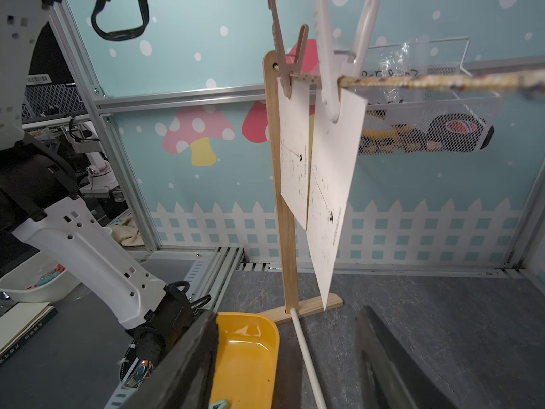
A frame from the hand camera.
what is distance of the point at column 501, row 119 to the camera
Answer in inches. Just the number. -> 17.3
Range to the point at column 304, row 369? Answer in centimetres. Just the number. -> 41.2
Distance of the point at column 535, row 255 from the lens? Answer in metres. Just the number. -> 0.520
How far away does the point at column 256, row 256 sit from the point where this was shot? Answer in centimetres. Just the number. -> 71.5
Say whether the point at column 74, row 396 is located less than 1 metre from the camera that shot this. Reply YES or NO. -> YES
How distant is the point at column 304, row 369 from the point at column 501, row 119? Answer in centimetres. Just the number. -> 60.0
